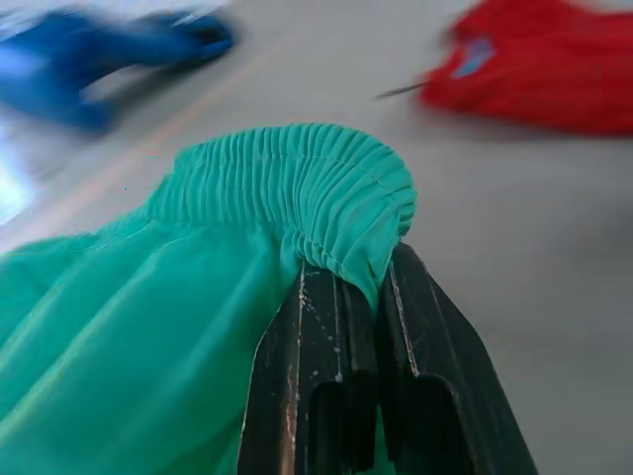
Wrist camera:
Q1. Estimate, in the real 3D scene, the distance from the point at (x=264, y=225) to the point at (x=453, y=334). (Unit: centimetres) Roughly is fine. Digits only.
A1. 6

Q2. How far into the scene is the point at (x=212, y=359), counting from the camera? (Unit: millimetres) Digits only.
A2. 81

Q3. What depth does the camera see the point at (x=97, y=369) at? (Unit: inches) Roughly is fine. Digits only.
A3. 3

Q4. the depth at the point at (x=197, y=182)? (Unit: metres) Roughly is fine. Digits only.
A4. 0.11

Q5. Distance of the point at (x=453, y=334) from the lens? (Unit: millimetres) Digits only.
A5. 63

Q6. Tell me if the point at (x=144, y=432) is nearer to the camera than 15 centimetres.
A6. yep

